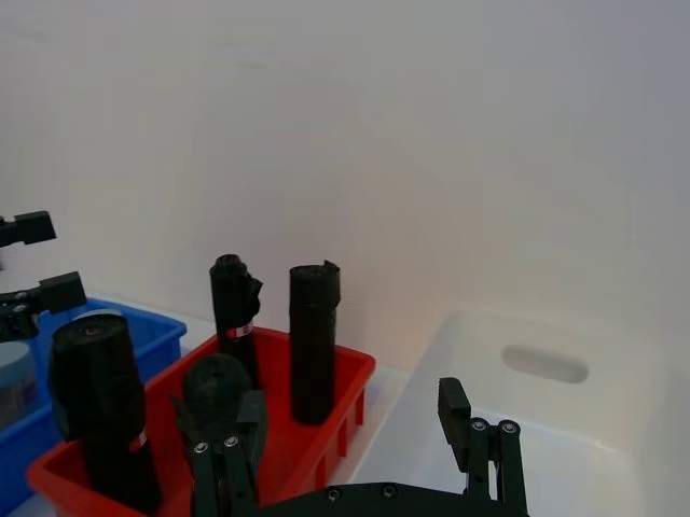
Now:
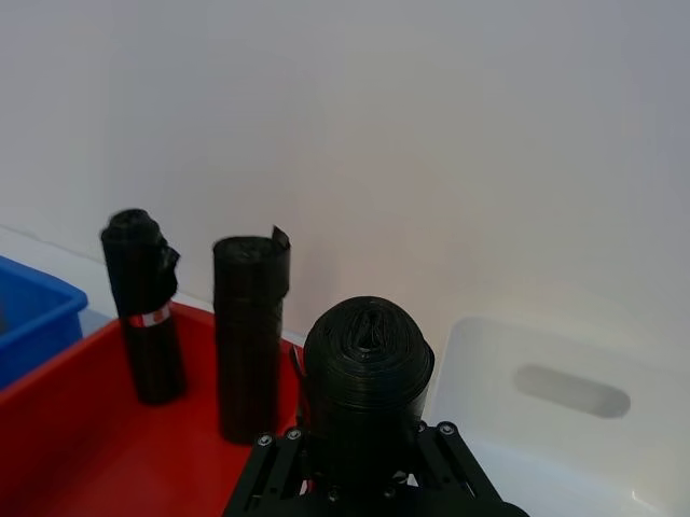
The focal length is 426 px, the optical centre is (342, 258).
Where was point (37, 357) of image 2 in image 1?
[155, 369]
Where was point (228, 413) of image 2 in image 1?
[299, 397]
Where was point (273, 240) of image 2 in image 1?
[326, 266]
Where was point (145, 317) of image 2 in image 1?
[237, 330]
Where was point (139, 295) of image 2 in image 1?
[235, 313]
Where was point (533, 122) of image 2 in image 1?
[493, 175]
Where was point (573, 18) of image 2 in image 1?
[506, 111]
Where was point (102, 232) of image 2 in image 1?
[210, 268]
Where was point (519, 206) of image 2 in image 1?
[493, 232]
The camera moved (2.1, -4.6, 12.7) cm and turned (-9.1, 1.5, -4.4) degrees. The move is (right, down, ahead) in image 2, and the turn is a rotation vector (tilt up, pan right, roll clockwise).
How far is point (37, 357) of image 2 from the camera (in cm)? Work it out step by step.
Match in image 1: (155, 369)
Lens distortion: small
Corrected for the turn = (155, 369) rotated by (9.1, -1.5, 4.4) degrees = (141, 285)
Parallax in x = 141 - 37 = 104 px
Pixels from centre = 141 - 342 = -201 px
Depth = (focal length * move right - pixels from centre * move ahead) / parallax = (426 * 2.1 - (-201) * 12.7) / 104 = (894.6 - (-2552.7)) / 104 = 3447.3 / 104 = 33.1 cm
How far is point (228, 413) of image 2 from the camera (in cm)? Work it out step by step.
Match in image 1: (299, 397)
Lens distortion: small
Corrected for the turn = (299, 397) rotated by (9.1, -1.5, 4.4) degrees = (282, 322)
Parallax in y = 322 - 413 = -91 px
Pixels from centre = 322 - 258 = 64 px
Depth = (focal length * move down - pixels from centre * move ahead) / parallax = (426 * (-4.6) - 64 * 12.7) / (-91) = (-1959.6 - 812.8) / (-91) = -2772.4 / (-91) = 30.5 cm
